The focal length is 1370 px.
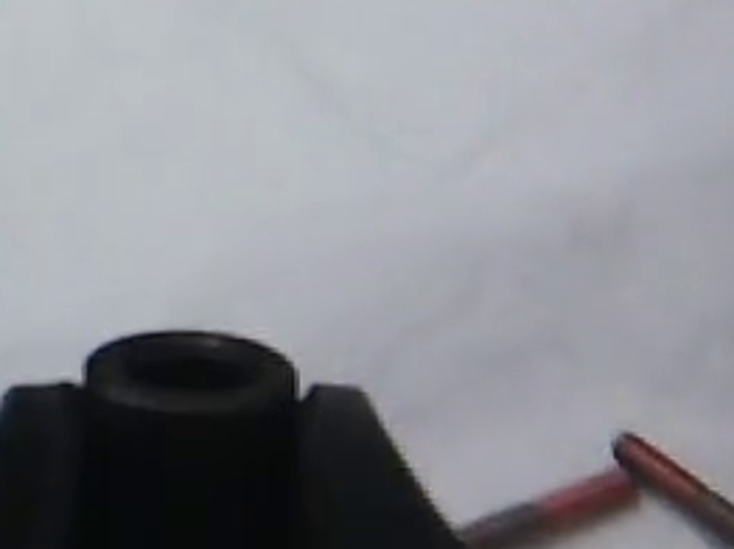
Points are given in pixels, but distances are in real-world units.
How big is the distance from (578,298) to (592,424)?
0.141 ft

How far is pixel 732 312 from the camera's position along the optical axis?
1.426ft

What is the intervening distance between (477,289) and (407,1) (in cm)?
14.0

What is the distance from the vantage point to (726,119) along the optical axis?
1.557 ft

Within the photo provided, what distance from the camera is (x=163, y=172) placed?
0.519 m

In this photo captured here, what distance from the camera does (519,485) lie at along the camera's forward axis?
419mm

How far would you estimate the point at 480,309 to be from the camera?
1.489ft

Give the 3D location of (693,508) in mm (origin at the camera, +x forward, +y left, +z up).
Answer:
(400, -85, -61)

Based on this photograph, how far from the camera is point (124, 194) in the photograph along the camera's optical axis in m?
0.517

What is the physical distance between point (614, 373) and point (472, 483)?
0.176 feet

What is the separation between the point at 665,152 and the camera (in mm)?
472

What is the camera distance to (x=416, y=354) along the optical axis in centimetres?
45.0

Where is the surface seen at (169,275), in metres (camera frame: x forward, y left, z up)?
(0.490, 0.070, -0.001)

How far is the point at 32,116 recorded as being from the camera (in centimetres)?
55.3

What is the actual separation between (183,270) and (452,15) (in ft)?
0.475

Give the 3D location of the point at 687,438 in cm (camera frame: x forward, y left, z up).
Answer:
(41.6, -8.8, -4.4)
